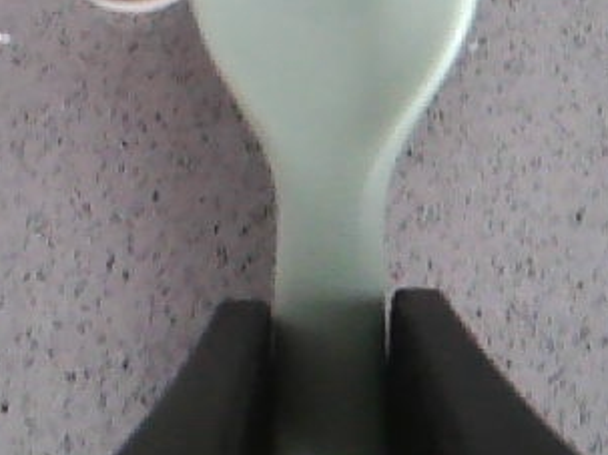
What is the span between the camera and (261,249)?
33.1 centimetres

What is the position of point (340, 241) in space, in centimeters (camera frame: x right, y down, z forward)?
(0.4, 0.2, 12.3)

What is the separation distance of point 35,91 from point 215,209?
7.5 centimetres

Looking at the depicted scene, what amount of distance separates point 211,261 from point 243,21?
194 millimetres

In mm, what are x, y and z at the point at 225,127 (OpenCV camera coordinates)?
(-27, -34, 338)

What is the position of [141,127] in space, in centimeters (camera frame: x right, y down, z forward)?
(-5.6, -3.4, 33.8)

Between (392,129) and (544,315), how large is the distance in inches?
8.33

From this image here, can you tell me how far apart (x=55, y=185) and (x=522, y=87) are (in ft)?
0.539

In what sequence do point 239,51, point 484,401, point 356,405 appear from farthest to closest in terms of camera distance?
point 239,51 → point 356,405 → point 484,401

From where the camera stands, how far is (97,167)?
0.336 metres

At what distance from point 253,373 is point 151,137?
0.813 feet

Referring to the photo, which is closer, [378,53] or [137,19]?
[378,53]

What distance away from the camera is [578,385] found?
0.327 meters

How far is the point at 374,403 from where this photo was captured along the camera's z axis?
11.6 centimetres

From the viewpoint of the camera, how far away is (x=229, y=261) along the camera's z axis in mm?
331

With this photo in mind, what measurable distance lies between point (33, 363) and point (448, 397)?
0.836ft

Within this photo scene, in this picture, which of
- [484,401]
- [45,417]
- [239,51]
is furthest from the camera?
[45,417]

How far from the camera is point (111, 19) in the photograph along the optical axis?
1.128 ft

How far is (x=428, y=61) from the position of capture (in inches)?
5.57

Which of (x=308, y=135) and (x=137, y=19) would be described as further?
(x=137, y=19)

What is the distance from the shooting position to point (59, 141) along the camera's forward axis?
1.105 feet

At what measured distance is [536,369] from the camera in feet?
1.074
